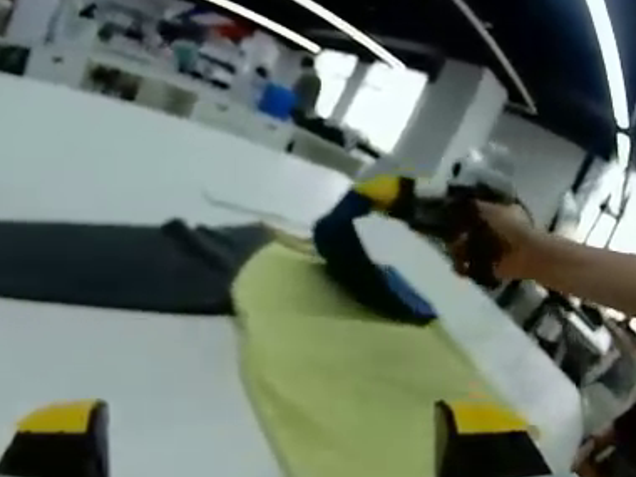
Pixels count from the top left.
more distant of the dark grey sleeve at (37, 265) / pixel (91, 39): pixel (91, 39)
farther of pixel (414, 246) and pixel (364, 54): pixel (364, 54)
range offset pixel (116, 128) behind pixel (348, 318) (mm): 218
pixel (47, 166) z distance from camera (mm): 344
pixel (12, 154) z distance from camera (mm): 319
